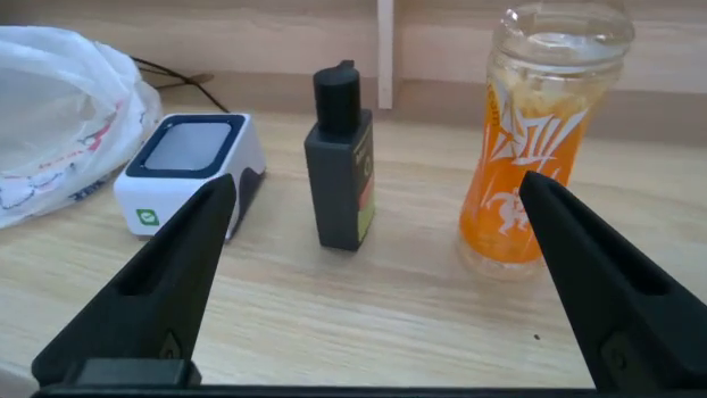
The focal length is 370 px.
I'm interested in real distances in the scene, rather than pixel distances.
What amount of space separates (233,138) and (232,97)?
262mm

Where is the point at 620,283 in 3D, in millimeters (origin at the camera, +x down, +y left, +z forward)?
(18, -56, 77)

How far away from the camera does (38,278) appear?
12.35 inches

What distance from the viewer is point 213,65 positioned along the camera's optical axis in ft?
2.157

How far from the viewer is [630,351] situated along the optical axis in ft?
0.239

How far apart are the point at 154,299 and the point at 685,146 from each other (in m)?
0.513

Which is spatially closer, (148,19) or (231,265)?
(231,265)

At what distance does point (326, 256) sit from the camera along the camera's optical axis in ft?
1.026

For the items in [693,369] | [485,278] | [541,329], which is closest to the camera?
[693,369]

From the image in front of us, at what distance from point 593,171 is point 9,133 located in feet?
2.359

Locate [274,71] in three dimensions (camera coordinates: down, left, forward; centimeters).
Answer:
(-21.5, 13.3, 62.7)

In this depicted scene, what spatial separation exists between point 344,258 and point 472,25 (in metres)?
0.365

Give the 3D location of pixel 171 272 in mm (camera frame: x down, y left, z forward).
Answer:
(16, 40, 82)

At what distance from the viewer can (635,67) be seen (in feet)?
1.508

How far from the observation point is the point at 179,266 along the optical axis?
3.28 inches

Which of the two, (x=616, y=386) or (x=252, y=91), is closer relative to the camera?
(x=616, y=386)

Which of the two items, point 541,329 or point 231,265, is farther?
point 231,265

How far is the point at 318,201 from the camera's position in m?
0.283

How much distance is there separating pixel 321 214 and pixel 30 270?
263 mm

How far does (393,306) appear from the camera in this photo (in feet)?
0.897

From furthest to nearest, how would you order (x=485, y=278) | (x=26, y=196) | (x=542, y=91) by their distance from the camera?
(x=26, y=196), (x=485, y=278), (x=542, y=91)

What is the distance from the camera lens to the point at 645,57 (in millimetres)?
450

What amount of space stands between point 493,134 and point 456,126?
0.245m
